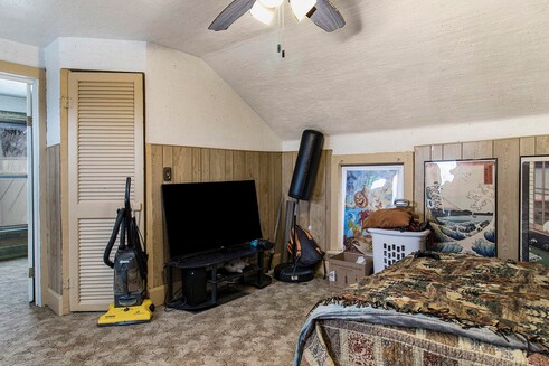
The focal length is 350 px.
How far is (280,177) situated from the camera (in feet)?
15.1

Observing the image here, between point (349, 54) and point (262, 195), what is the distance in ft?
6.58

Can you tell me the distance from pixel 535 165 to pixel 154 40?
335cm

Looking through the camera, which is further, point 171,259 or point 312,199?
point 312,199

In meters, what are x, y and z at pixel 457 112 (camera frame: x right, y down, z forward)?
(1.62, -0.62, 3.11)

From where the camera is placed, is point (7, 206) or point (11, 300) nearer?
point (11, 300)

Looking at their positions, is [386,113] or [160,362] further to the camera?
[386,113]

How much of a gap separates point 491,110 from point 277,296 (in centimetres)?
253

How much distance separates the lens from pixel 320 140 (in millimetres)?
4071

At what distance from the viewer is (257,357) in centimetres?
229

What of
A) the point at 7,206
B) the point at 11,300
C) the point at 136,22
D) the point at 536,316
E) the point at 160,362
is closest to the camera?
the point at 536,316

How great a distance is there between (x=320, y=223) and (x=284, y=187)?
691 mm

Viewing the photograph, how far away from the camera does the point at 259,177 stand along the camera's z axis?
4.30 m

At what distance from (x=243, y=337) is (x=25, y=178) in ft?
15.7

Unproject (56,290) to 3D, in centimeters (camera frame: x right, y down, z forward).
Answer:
(-195, 96, 316)

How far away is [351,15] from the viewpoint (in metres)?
2.51

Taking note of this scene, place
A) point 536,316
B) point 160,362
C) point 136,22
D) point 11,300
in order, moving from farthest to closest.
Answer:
point 11,300 → point 136,22 → point 160,362 → point 536,316

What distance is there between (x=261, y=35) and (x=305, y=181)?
1668mm

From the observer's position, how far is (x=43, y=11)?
260 cm

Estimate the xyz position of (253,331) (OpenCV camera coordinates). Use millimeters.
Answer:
(-161, 1139, 2675)

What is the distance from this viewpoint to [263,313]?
9.90 feet

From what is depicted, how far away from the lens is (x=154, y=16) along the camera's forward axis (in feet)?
8.78

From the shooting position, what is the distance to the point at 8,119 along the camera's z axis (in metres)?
5.29
